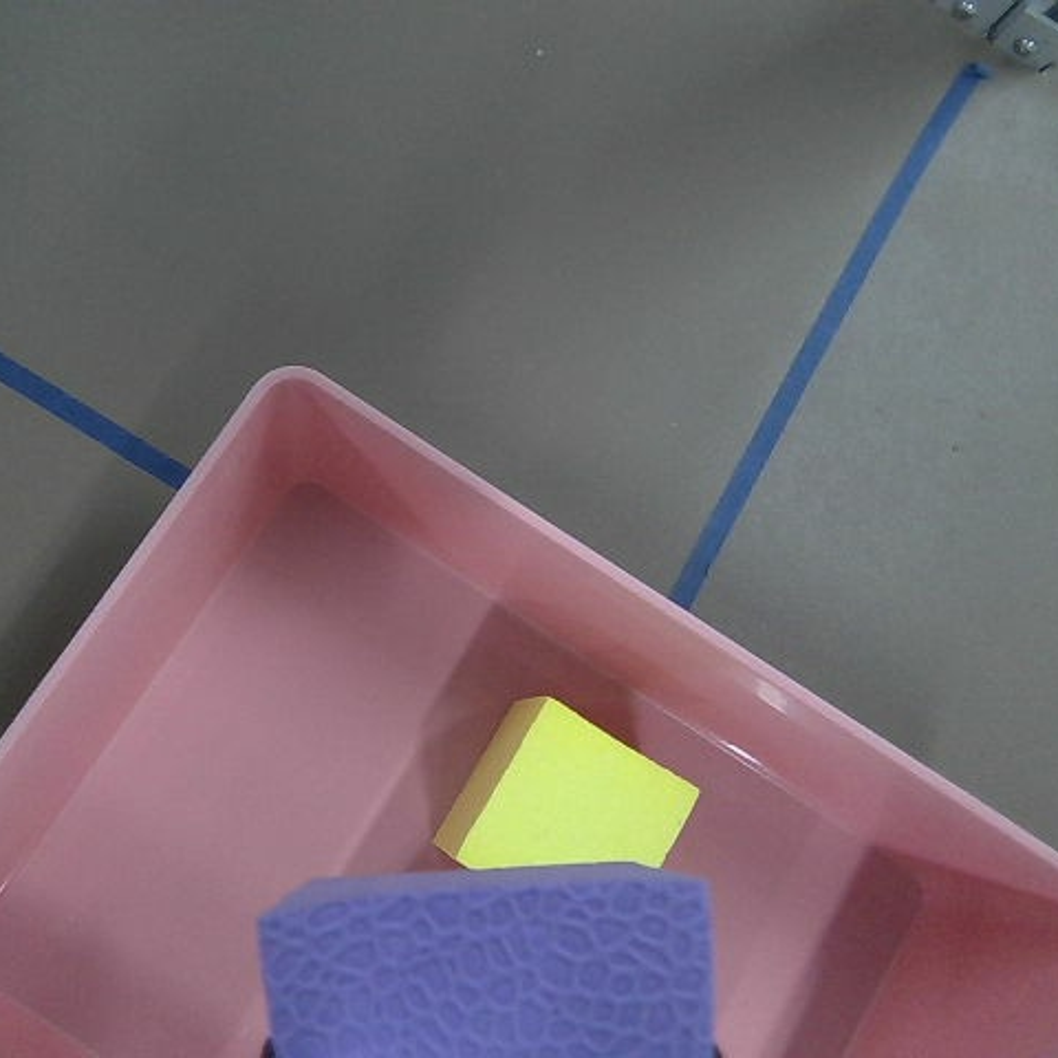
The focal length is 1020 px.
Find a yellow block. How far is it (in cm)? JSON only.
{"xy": [556, 792], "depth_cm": 34.1}
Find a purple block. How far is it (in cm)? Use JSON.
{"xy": [532, 959], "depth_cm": 12.7}
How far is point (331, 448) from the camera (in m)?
0.36
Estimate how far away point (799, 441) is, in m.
0.44
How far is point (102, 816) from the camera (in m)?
0.39
